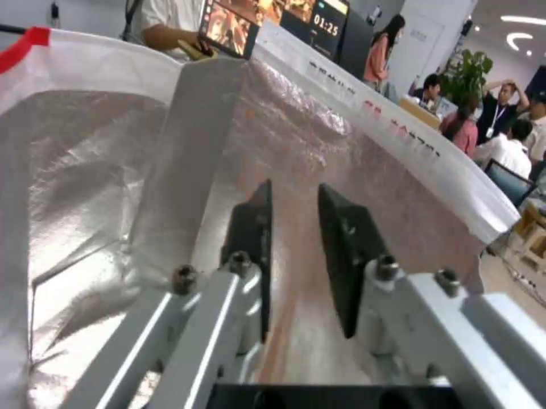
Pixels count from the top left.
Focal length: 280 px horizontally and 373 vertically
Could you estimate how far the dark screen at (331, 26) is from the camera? Approx. 1.28 m
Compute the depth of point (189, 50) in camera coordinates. Approx. 1.42 m
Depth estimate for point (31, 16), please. Approx. 2.12 m
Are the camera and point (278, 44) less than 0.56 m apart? Yes
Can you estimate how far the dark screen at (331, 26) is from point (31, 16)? Approx. 2.34 m
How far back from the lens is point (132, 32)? Approx. 1.64 m
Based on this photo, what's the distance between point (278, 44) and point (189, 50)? Approx. 1.34 m
